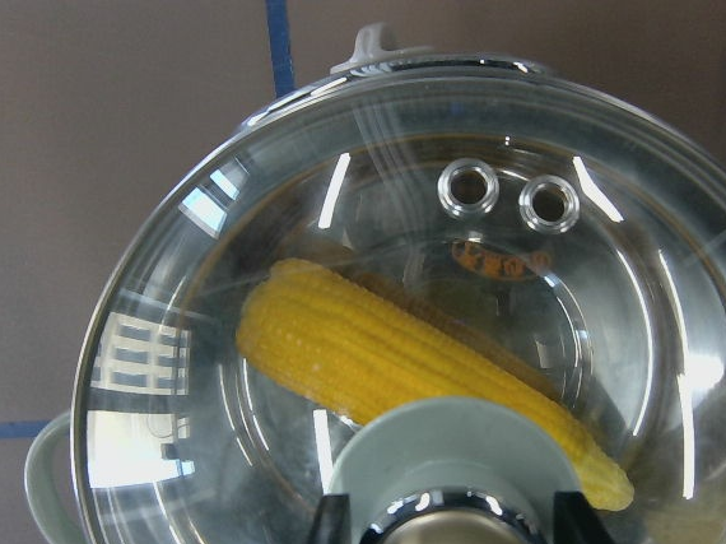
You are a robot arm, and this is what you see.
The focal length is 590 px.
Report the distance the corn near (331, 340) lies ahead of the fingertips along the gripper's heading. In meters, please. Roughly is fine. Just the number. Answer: 0.08
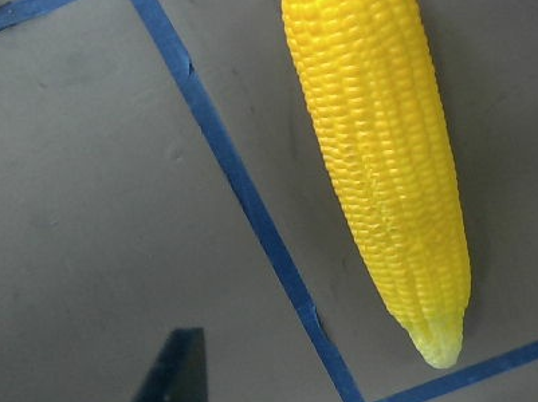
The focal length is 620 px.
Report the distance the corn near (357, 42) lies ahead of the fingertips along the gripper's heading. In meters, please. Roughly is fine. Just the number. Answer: 0.07
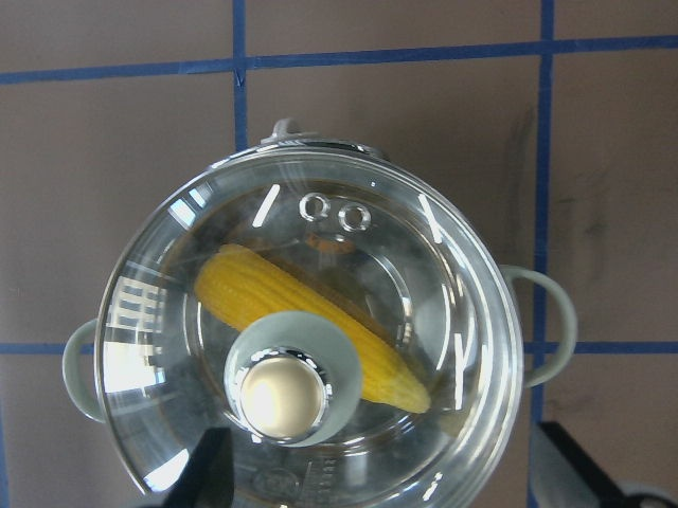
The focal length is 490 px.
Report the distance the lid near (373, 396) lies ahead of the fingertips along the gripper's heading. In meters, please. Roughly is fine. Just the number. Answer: 0.16
